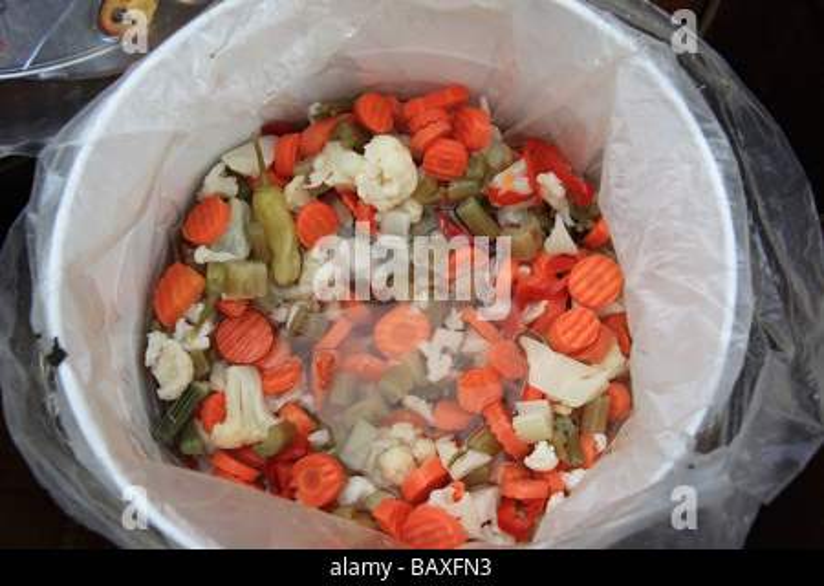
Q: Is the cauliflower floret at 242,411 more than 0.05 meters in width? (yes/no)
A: no
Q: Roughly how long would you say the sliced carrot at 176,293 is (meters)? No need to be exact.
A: 0.03 meters
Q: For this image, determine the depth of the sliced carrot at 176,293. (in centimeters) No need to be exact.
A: 67 centimeters
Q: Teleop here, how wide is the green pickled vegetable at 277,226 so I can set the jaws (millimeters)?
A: 17 millimeters
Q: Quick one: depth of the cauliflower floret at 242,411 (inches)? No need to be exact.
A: 26 inches
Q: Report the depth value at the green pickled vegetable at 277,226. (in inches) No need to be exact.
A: 27 inches
